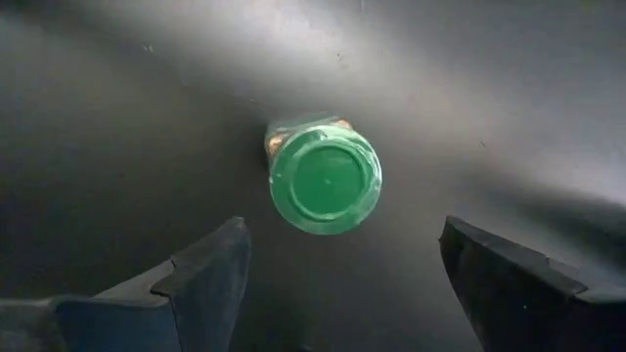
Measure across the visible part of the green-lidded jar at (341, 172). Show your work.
Real size ≈ 4.4 cm
Opposite edges: (269, 181), (380, 168)
Size in pixels = √((380 − 269)² + (181 − 168)²) = 112 px
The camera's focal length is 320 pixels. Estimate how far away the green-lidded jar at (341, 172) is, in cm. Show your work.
Depth = focal length × real size / size in pixels = 320 × 4.4 / 112 = 12.6 cm
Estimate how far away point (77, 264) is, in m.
0.229
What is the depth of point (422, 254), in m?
0.262
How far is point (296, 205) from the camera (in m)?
0.124
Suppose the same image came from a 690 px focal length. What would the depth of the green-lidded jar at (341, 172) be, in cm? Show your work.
Depth = focal length × real size / size in pixels = 690 × 4.4 / 112 = 27.1 cm
